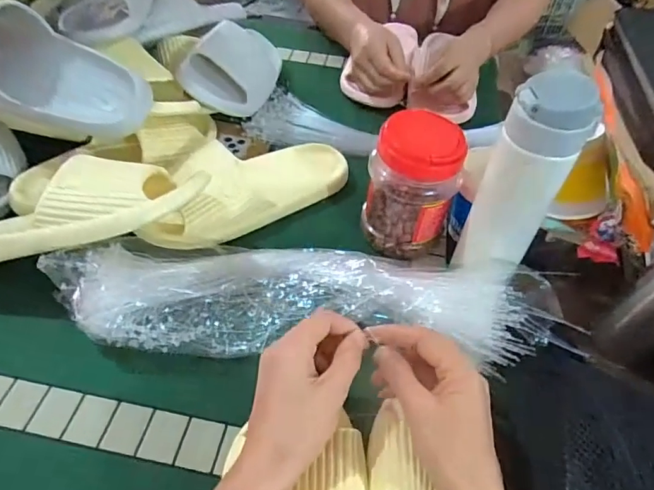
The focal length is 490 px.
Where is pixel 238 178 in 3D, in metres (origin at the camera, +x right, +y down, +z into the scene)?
(-0.101, -0.076, 0.557)

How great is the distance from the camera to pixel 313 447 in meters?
0.316

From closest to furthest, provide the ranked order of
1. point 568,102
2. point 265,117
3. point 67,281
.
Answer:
point 568,102
point 67,281
point 265,117

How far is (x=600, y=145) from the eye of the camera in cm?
45.7

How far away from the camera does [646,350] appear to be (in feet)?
1.469

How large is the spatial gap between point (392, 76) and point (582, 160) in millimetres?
326

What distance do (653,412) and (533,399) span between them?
8.3 centimetres

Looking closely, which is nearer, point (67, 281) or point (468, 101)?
point (67, 281)

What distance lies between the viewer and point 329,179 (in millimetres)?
601

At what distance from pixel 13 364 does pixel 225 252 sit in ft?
0.688

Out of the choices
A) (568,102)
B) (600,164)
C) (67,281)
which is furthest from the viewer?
(600,164)

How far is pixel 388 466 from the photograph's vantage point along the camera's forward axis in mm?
341

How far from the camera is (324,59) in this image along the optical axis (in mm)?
858

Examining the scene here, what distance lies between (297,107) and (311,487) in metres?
0.536

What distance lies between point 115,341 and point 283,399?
0.669ft

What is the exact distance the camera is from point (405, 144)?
0.455 metres

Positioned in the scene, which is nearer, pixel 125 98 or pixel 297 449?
pixel 297 449

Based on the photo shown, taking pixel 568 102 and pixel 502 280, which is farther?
pixel 502 280

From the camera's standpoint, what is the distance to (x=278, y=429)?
1.027 ft

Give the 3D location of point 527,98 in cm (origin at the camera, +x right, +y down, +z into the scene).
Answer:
(15.1, -11.0, 36.7)

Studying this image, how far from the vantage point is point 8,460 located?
404 mm

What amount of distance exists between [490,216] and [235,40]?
432 mm

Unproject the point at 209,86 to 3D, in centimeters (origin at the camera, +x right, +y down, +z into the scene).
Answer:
(-14.9, -20.2, 62.0)
